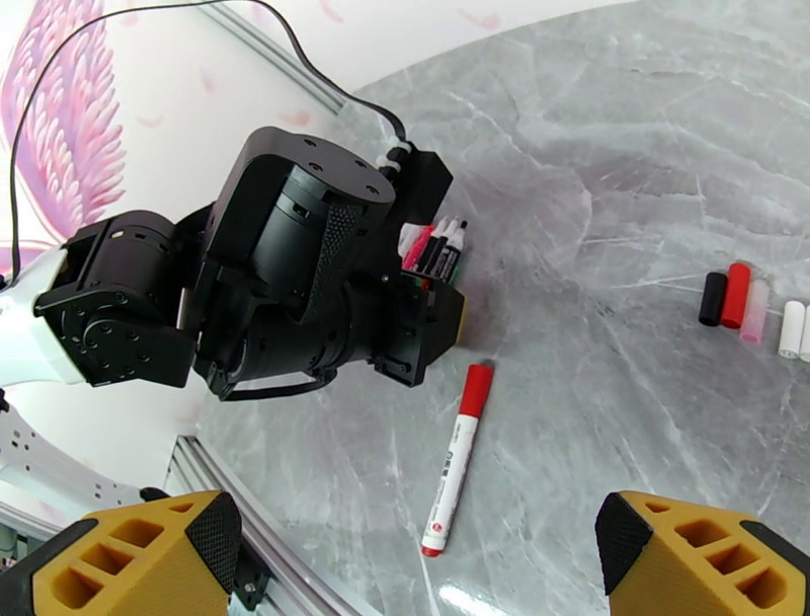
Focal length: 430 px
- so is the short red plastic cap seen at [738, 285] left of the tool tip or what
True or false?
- False.
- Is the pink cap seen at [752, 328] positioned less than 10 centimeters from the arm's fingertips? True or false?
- False.
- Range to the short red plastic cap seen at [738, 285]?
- 20.0 centimeters.
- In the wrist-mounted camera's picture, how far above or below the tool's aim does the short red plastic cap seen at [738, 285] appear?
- 0.6 centimeters up.
